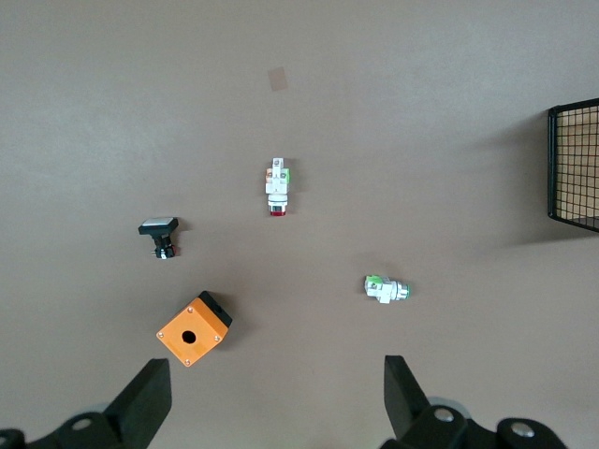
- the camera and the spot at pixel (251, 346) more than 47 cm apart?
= yep
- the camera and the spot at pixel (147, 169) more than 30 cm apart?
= yep
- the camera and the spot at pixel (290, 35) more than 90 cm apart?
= nope
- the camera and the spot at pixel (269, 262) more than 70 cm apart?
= nope
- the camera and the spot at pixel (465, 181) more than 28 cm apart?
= yep
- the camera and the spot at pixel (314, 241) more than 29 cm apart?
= yep
